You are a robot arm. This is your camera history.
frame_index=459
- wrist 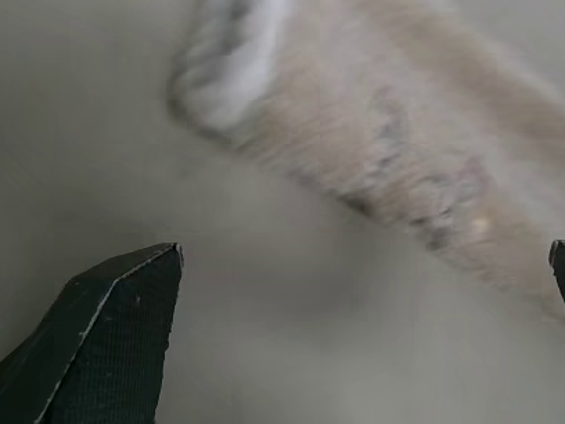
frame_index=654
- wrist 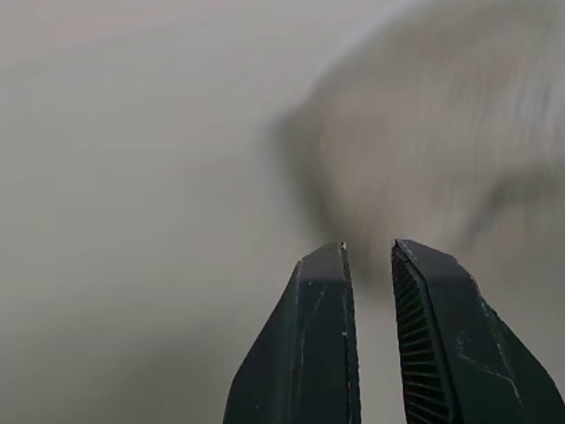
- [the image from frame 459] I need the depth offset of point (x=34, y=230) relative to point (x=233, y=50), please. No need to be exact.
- Around -4 centimeters, I think.
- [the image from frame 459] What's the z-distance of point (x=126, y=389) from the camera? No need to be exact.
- I'd say 8 centimeters.
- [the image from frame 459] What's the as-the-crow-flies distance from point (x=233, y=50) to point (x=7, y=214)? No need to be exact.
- ~6 centimeters
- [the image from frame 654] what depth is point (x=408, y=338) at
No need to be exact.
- Roughly 8 centimeters from the viewpoint.
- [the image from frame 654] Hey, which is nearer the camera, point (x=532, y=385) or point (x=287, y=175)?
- Point (x=532, y=385), it seems.
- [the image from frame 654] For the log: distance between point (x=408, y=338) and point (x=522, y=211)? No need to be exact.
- 16 centimeters or so.
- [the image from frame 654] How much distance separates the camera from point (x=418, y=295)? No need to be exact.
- Approximately 8 centimeters.
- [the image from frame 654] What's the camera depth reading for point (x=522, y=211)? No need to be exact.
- 21 centimeters, roughly.
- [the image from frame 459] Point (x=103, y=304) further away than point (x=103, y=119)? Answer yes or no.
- no
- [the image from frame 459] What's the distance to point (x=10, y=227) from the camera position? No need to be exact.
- Depth: 8 centimeters.
